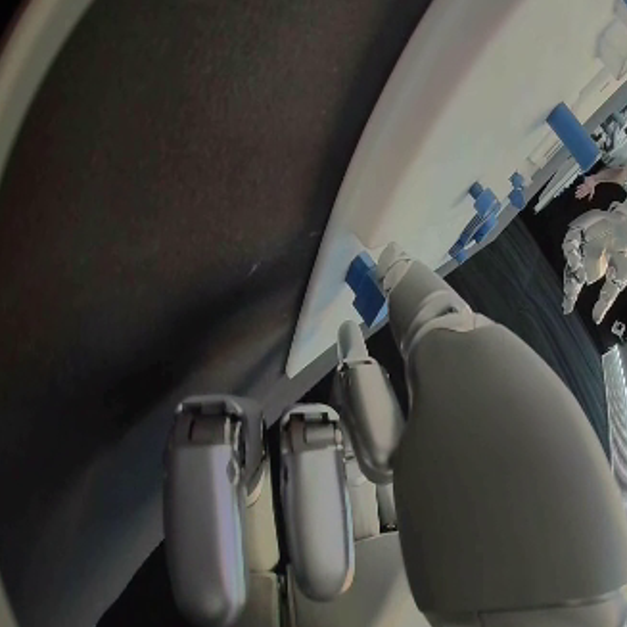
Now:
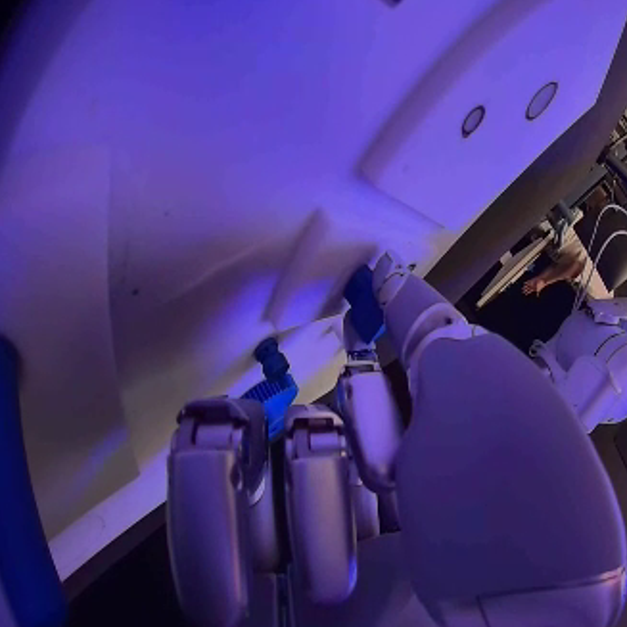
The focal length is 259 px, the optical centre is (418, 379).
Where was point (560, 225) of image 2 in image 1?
[612, 128]
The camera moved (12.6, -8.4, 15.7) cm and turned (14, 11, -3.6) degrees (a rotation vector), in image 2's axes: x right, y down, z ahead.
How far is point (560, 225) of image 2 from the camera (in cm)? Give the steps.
Match in image 1: (612, 128)
Lens distortion: too large to triangulate
Estimated depth: about 115.4 cm
